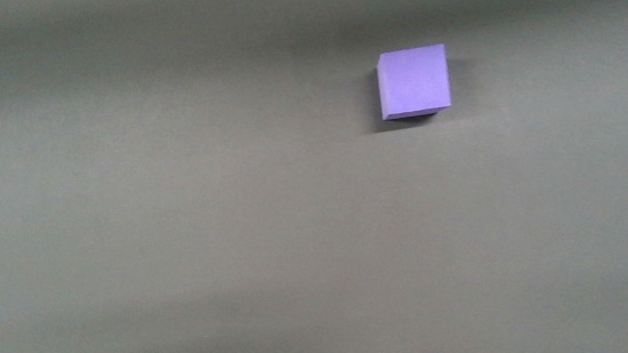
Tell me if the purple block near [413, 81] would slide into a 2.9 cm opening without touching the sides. No
